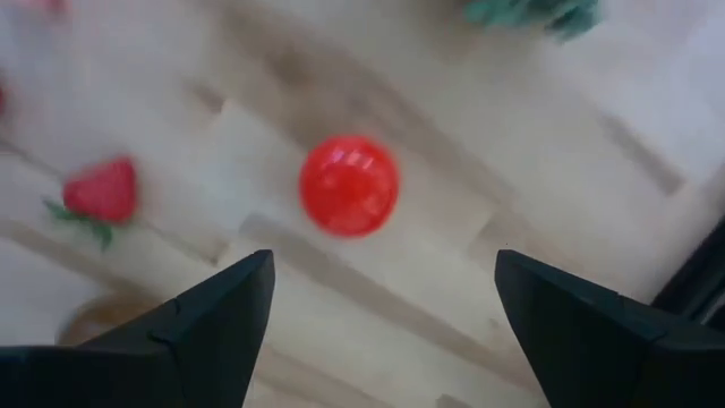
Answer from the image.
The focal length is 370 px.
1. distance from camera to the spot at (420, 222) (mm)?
~233 millimeters.
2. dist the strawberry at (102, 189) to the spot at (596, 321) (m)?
~0.208 meters.
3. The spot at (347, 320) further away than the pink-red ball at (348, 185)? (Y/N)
Y.
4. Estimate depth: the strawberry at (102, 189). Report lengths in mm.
~181 millimeters.
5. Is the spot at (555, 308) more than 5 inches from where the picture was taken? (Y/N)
N.
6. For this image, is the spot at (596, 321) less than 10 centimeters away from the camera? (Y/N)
Y.
